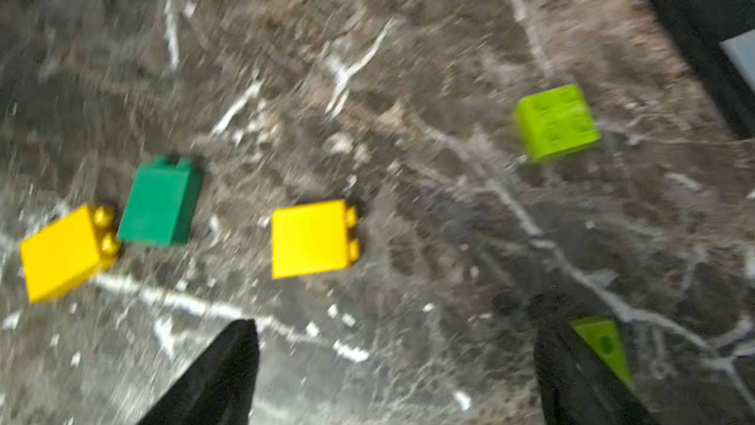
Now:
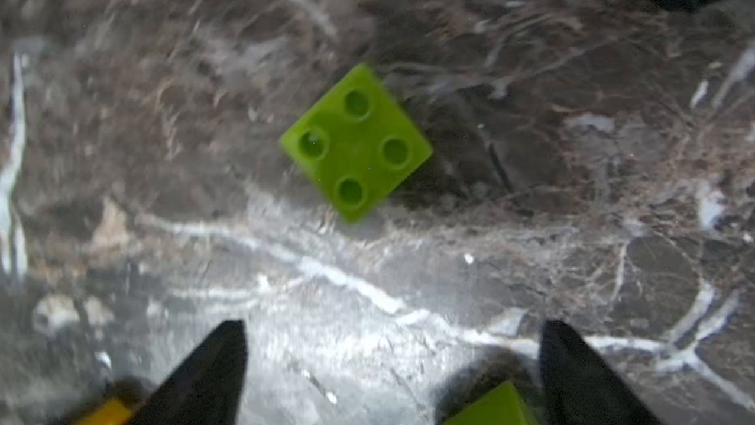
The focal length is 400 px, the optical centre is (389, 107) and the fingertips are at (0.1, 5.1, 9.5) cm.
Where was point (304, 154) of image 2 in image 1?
[532, 108]
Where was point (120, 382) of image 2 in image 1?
[351, 198]
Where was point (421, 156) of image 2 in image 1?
[592, 137]
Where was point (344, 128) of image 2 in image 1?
[558, 104]
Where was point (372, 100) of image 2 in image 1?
[576, 99]
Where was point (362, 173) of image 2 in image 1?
[561, 130]
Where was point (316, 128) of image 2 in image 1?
[542, 99]
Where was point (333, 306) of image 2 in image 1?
[497, 215]
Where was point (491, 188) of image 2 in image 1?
[615, 190]
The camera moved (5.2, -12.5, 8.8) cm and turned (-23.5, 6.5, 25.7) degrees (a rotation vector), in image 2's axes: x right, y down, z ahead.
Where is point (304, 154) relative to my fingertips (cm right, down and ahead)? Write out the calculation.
Match in image 1: (532, 108)
Lens distortion: small
Corrected for the turn = (532, 108) rotated by (23.5, -6.5, -25.7) degrees = (444, -118)
Shift in y = -118 - 154 = -272 px
Pixels from centre = -118 - 107 = -225 px
Depth = (focal length × move down - pixels from centre × move ahead) / shift = (400 × (-12.5) - (-225) × 8.8) / (-272) = (-5000 - (-1980)) / (-272) = -3020 / (-272) = 11.1 cm
Right of the camera = (x - centre x) × depth / focal length = (304 - 389) × 11.1 / 400 = -2.4 cm
Down from the camera = (y - centre y) × depth / focal length = (154 - 107) × 11.1 / 400 = 1.3 cm
Offset = (right, down, depth) - fingertips = (-2.4, 1.3, 11.1) - (0.1, 5.1, 9.5) = (-2.5, -3.8, 1.6) cm
Between the fingers? no
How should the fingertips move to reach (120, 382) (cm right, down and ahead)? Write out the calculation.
Match in image 1: (351, 198)
Lens distortion: small
Corrected for the turn = (351, 198) rotated by (23.5, -6.5, -25.7) degrees = (313, 55)
Shift in y = 55 - 382 = -327 px
Pixels from centre = 55 - 107 = -52 px
Depth = (focal length × move down - pixels from centre × move ahead) / shift = (400 × (-12.5) - (-52) × 8.8) / (-327) = (-5000 - (-457.6)) / (-327) = -4542.4 / (-327) = 13.9 cm
Right of the camera ≈ -9.4 cm
Down from the camera ≈ 8.9 cm
Offset = (right, down, depth) - fingertips = (-9.4, 8.9, 13.9) - (0.1, 5.1, 9.5) = (-9.5, 3.8, 4.4) cm
Between the fingers? no
